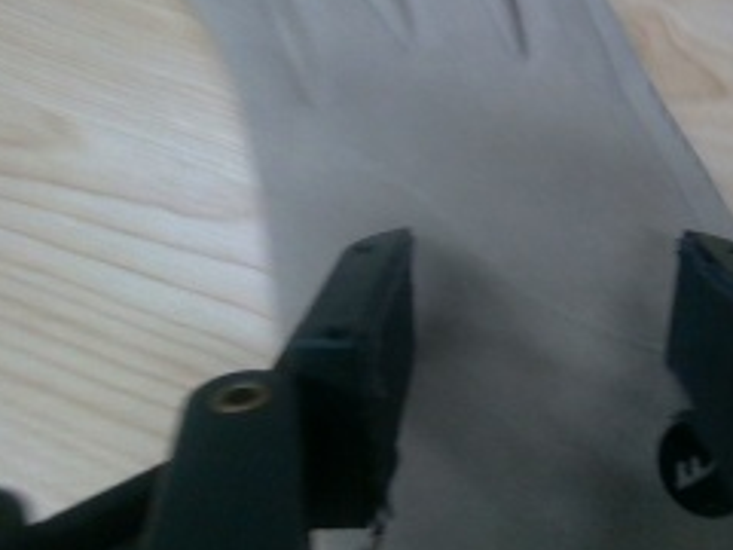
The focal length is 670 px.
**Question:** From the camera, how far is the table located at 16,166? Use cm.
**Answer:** It's about 15.1 centimeters away.

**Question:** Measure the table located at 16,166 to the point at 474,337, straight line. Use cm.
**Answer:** Close to 10.6 centimeters.

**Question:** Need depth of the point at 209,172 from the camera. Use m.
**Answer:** About 0.144 meters from the camera.

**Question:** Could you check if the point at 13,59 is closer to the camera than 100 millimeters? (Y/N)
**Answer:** N.

